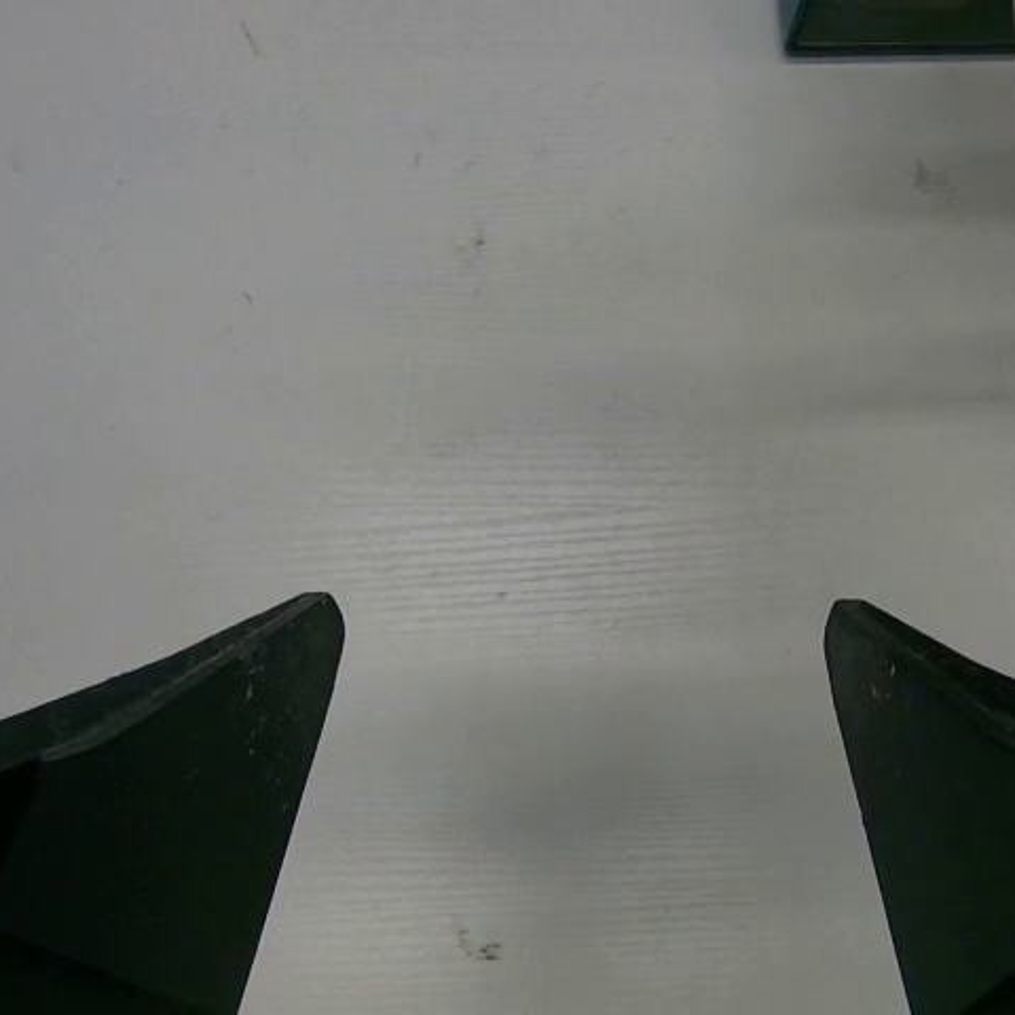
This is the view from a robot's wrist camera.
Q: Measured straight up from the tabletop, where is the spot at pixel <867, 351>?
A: 0.00 metres
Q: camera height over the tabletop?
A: 0.32 metres
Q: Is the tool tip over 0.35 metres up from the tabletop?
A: no
